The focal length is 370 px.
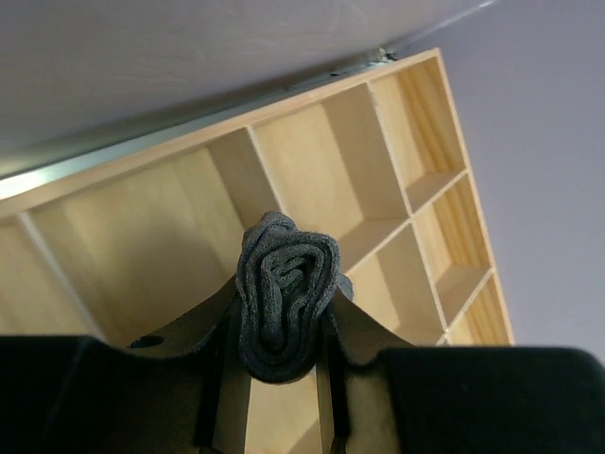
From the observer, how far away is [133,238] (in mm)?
190

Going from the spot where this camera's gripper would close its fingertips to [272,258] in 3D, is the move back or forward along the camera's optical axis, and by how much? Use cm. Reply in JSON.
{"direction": "back", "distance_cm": 4.5}

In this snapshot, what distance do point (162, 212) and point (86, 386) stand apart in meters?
0.172

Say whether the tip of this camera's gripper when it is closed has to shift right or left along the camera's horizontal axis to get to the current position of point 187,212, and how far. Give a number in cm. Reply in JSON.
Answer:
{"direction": "left", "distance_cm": 5.8}

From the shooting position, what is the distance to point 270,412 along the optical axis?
243mm

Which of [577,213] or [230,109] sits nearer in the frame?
[230,109]

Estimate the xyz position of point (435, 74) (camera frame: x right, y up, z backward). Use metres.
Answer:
(0.119, 0.138, -0.326)

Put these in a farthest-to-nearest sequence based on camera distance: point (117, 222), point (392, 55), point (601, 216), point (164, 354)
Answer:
1. point (392, 55)
2. point (601, 216)
3. point (117, 222)
4. point (164, 354)

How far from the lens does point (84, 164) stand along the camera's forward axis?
0.639 ft

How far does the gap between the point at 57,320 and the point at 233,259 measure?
0.095m

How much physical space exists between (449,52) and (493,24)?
43 millimetres

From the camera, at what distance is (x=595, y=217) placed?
1.050ft

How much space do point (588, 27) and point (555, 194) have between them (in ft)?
0.440

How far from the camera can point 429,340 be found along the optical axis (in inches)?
12.25

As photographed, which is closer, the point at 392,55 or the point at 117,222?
the point at 117,222

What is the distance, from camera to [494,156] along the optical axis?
35.8 centimetres

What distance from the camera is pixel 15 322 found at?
0.516 feet

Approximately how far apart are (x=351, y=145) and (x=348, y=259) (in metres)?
0.091

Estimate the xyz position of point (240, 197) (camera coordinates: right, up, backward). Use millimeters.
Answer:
(-36, 19, -219)

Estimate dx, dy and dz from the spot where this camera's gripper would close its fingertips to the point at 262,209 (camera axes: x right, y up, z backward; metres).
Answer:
(-0.016, 0.029, -0.065)

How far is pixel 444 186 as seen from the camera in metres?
0.319

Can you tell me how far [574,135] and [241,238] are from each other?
0.288 meters

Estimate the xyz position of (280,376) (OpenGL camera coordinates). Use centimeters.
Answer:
(-0.6, -3.9, -9.8)

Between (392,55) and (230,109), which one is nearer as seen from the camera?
(230,109)

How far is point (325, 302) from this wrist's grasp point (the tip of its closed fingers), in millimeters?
49

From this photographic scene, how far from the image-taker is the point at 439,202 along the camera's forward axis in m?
0.378

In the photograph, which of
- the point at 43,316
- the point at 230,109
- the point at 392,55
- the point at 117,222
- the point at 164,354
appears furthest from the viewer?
the point at 392,55
